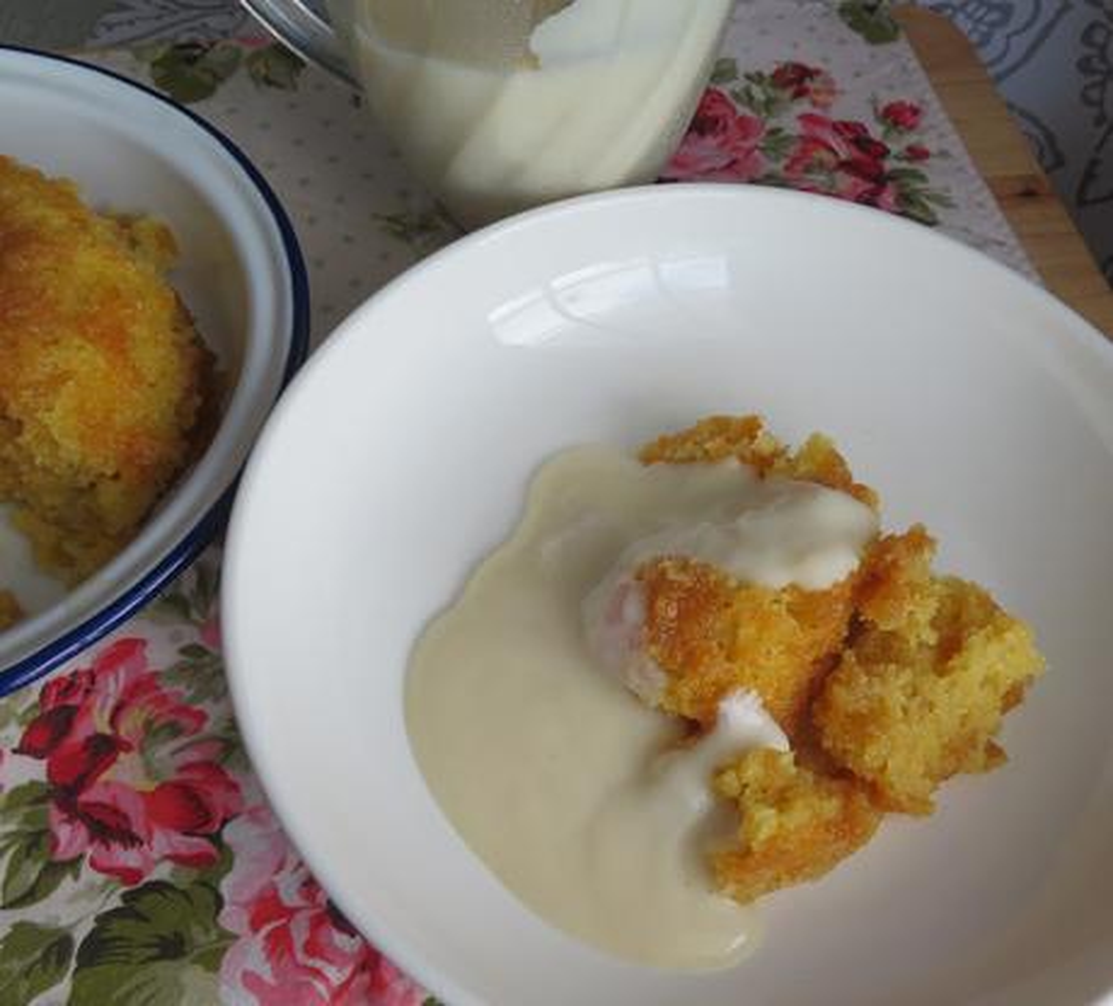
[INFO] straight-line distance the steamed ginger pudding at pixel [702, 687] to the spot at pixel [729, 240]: 13.9 centimetres
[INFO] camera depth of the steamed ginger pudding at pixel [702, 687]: 43.8 centimetres
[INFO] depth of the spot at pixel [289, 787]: 41.4 centimetres
